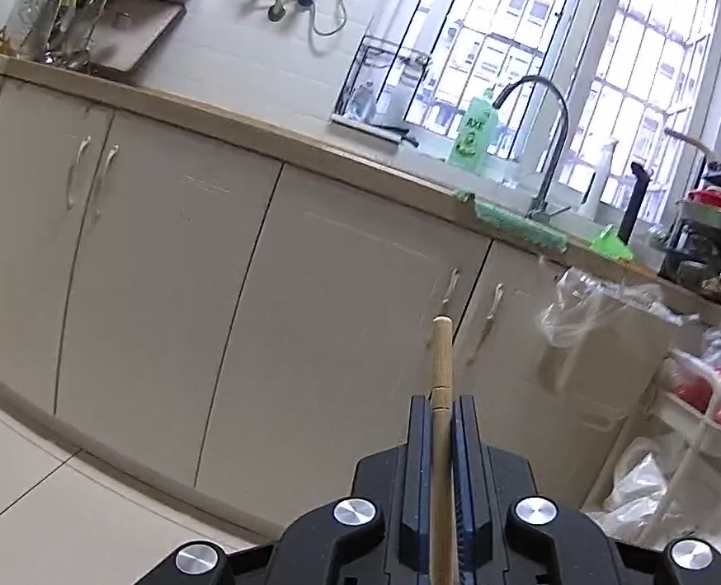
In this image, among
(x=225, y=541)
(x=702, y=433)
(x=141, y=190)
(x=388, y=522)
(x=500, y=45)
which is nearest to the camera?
(x=388, y=522)

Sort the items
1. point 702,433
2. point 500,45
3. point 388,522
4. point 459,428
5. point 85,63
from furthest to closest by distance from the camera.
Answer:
point 500,45
point 85,63
point 702,433
point 459,428
point 388,522

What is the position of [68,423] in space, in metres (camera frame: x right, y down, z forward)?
(-0.667, 0.290, 0.983)

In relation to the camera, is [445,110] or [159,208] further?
[445,110]

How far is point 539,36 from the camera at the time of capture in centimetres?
135.6

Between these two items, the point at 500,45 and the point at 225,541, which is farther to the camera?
the point at 500,45

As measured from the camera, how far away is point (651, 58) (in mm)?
1327

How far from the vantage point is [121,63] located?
125.0cm

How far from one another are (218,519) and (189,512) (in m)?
0.07

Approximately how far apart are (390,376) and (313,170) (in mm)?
370

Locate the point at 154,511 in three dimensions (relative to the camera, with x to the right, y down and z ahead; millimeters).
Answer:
(-447, 455, 941)

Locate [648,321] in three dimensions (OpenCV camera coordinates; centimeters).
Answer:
(42.4, 4.6, 66.7)

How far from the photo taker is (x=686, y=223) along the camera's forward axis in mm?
1092

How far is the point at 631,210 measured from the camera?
116.9 cm

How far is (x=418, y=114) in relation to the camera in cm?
140.3

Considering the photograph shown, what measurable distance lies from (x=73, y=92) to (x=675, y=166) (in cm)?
164.6

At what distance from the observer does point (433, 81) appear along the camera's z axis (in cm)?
139.1

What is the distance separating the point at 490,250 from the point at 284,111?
32.14 inches

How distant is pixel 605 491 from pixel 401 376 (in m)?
0.41

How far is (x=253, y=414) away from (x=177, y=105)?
1.897 ft

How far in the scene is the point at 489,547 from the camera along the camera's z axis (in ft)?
0.24

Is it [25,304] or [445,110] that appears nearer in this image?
[25,304]

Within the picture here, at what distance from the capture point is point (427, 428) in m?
0.11
